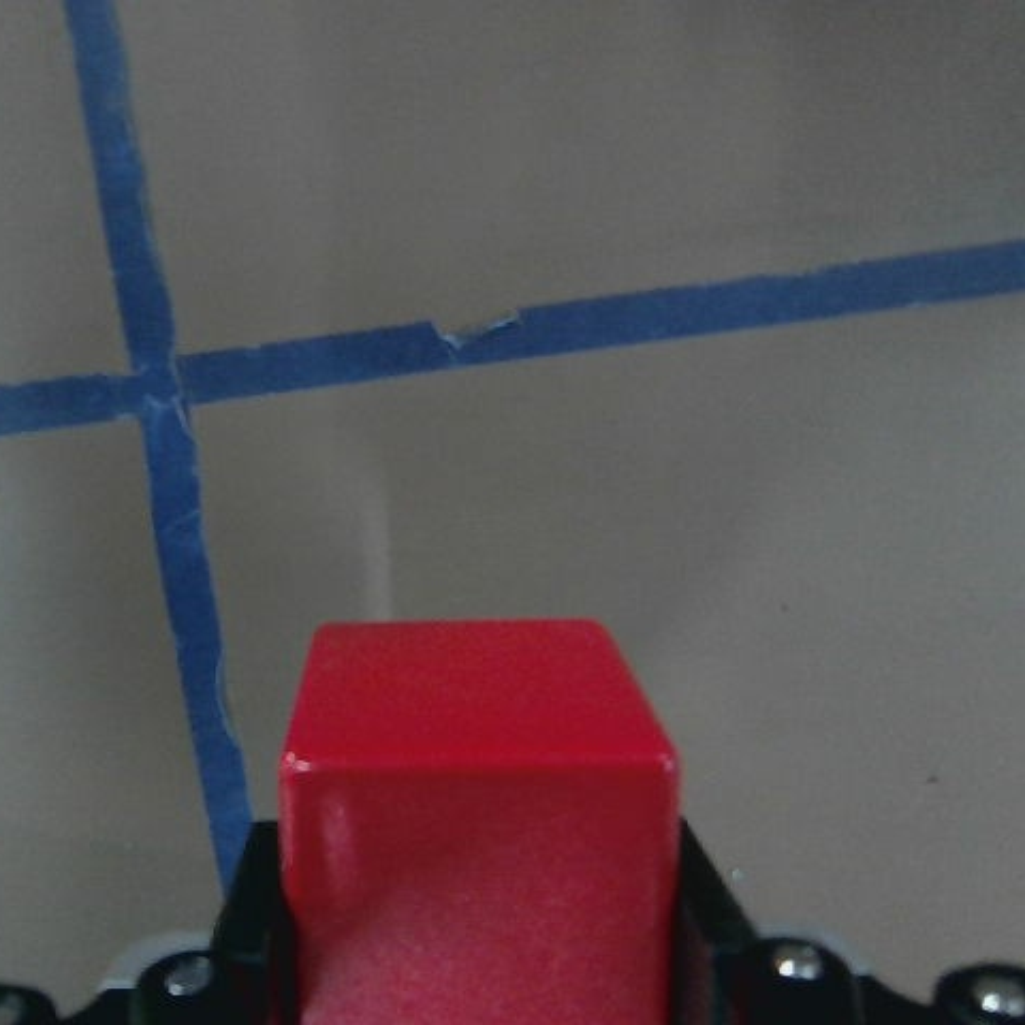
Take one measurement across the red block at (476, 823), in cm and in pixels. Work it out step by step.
Actual size ≈ 5.1 cm
Edges: (280, 823), (677, 823)
Size in the image = 677 - 280 = 397 px
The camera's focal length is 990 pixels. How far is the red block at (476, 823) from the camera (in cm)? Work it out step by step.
Depth = focal length · actual size / size in the image = 990 · 5.1 / 397 = 12.7 cm
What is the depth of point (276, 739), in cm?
21.3
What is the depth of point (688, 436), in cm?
19.7
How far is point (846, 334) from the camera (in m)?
0.19
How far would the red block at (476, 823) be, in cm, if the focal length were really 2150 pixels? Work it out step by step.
Depth = focal length · actual size / size in the image = 2150 · 5.1 / 397 = 27.6 cm
